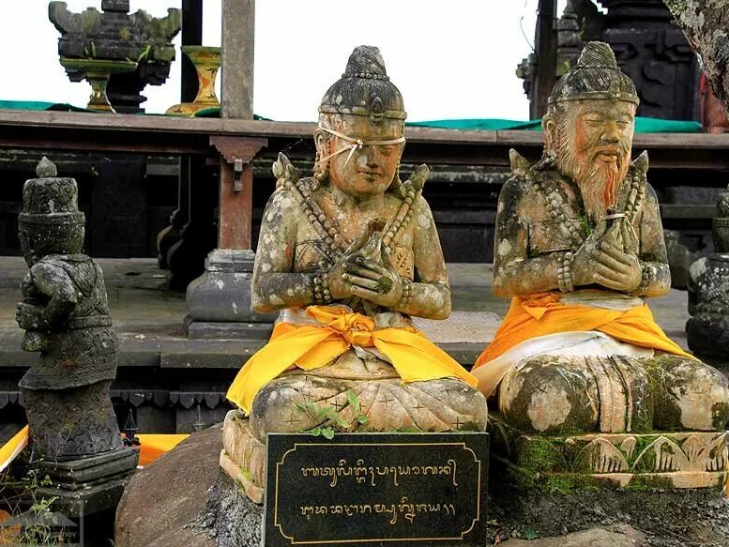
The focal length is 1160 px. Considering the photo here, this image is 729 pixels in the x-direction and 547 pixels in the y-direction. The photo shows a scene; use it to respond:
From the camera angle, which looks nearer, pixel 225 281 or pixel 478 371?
pixel 478 371

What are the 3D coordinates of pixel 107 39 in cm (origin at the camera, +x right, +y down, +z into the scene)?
(-307, -279, 1389)

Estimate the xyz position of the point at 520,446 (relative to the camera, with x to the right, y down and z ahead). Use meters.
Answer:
(0.60, 0.67, 4.48)

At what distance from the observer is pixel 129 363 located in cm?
763

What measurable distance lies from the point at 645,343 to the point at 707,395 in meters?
0.35

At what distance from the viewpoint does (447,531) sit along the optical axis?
429 cm

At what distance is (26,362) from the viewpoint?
747 cm

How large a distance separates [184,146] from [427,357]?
14.9 ft

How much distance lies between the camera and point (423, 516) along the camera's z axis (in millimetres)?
4277

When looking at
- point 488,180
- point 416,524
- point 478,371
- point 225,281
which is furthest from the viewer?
point 488,180

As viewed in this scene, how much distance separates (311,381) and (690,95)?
11.2 meters

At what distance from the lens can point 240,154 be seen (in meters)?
8.12

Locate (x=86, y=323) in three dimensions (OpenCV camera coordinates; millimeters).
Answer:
(-1374, 246, 5749)

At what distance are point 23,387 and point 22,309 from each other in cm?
42

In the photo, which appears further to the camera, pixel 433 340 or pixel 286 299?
pixel 433 340

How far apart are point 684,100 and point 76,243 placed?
10321mm

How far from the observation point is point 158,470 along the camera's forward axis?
17.6 ft

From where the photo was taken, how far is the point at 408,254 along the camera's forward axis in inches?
185

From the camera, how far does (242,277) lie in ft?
26.7

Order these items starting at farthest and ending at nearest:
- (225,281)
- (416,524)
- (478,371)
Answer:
1. (225,281)
2. (478,371)
3. (416,524)

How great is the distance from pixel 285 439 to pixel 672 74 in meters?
11.4

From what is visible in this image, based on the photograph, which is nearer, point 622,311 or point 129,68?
point 622,311

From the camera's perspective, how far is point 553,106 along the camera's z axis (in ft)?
16.0
